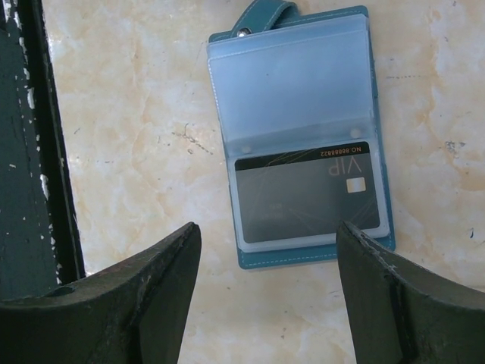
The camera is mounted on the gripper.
So in this frame, is the gripper off to the right or the left of the card holder at (x=291, y=60)? Return JSON. -> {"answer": "left"}
In image coordinates, must the card holder at (x=291, y=60) move up or down to reach the black VIP credit card? Return JSON. -> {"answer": "down"}
Tell me: which way should the gripper move sideways to avoid the black VIP credit card, left or right? Return JSON. -> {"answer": "left"}
